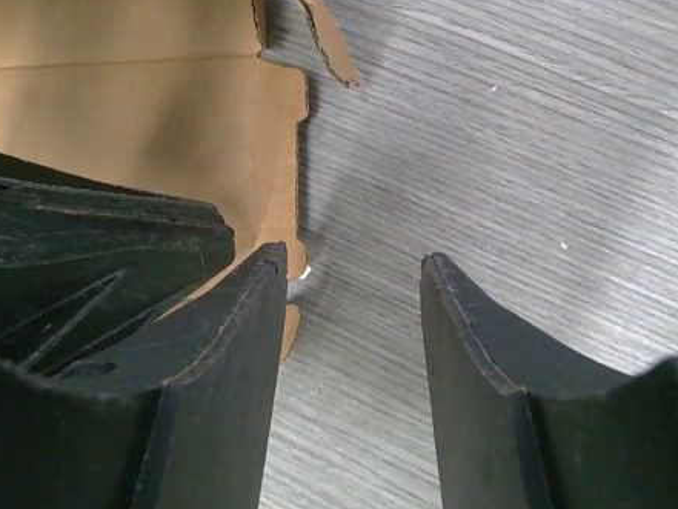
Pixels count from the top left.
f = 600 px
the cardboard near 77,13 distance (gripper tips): 137 mm
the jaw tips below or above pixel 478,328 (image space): above
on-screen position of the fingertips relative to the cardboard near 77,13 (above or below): below
